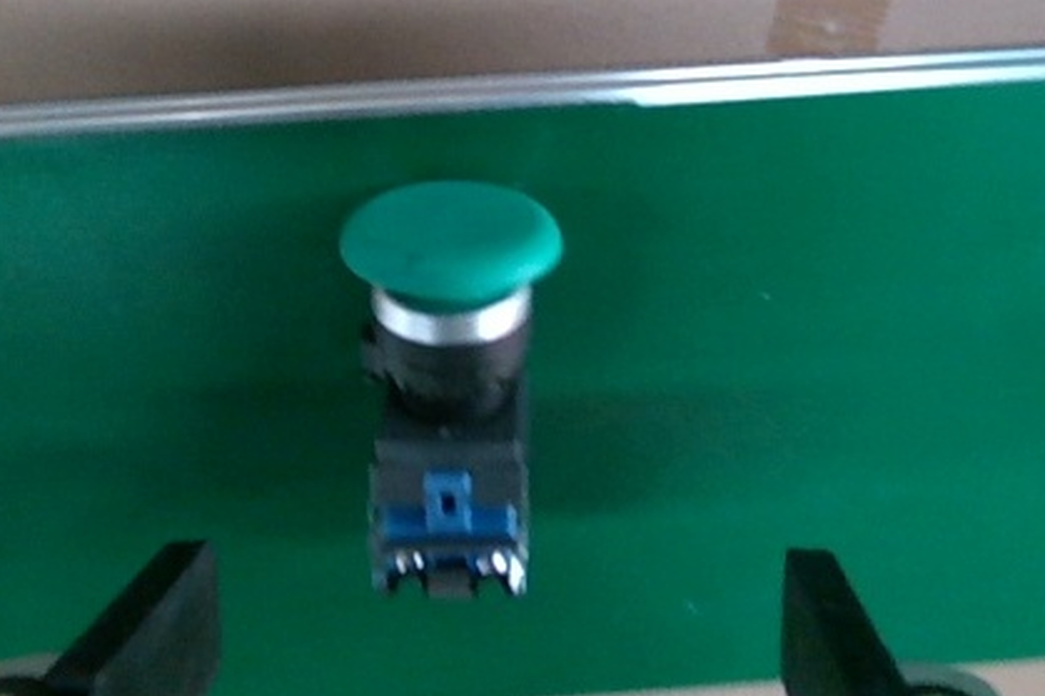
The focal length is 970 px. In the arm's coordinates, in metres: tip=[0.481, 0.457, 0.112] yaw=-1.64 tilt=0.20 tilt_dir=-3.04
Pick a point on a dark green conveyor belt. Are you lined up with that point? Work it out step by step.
Dark green conveyor belt: at (966, 370)
Where the gripper would land: (510, 536)
Gap right in the picture ≈ 0.098 m
Gap up in the picture ≈ 0.011 m
Picture right, in the arm's axes = (cos(yaw), sin(yaw)) = (cos(-1.64), sin(-1.64)) = (-0.069, -0.998)
Picture up, in the arm's axes = (-sin(yaw), cos(yaw)) = (0.998, -0.069)
Move = gap right · picture right + gap up · picture up = 0.098 · (-0.069, -0.998) + 0.011 · (0.998, -0.069) = (0.004, -0.099) m
New position = tip + move = (0.481, 0.457) + (0.004, -0.099) = (0.485, 0.358) m
Distance to move = √(0.004² + (-0.099)²) = 0.099 m
Lined up (within 0.02 m)? 0.099 ≥ 0.02, so no
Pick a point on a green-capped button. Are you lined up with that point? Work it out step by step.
Green-capped button: at (447, 370)
Where the gripper would land: (510, 536)
Gap right in the picture ≈ -0.012 m
Gap up in the picture ≈ 0.025 m
Picture right, in the arm's axes = (cos(yaw), sin(yaw)) = (cos(-1.64), sin(-1.64)) = (-0.069, -0.998)
Picture up, in the arm's axes = (-sin(yaw), cos(yaw)) = (0.998, -0.069)
Move = gap right · picture right + gap up · picture up = -0.012 · (-0.069, -0.998) + 0.025 · (0.998, -0.069) = (0.026, 0.010) m
New position = tip + move = (0.481, 0.457) + (0.026, 0.010) = (0.507, 0.467) m
Distance to move = √(0.026² + 0.010²) = 0.028 m
Lined up (within 0.02 m)? 0.028 ≥ 0.02, so no
